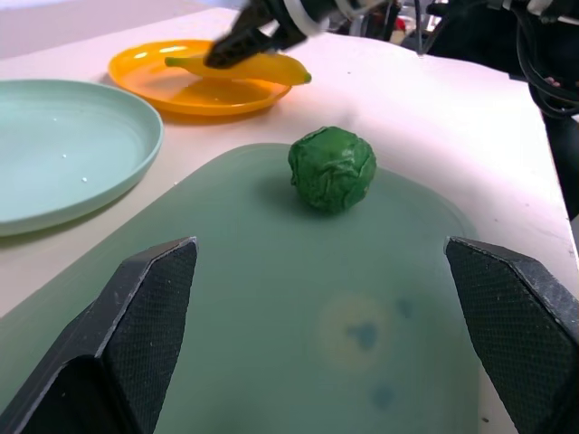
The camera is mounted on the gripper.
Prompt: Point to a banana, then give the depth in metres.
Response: (x=240, y=67), 0.378m

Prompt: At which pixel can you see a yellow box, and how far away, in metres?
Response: not found

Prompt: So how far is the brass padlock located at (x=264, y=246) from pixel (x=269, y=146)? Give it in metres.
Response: can't see any brass padlock

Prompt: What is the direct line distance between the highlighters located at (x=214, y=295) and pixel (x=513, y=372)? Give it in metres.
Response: can't see any highlighters

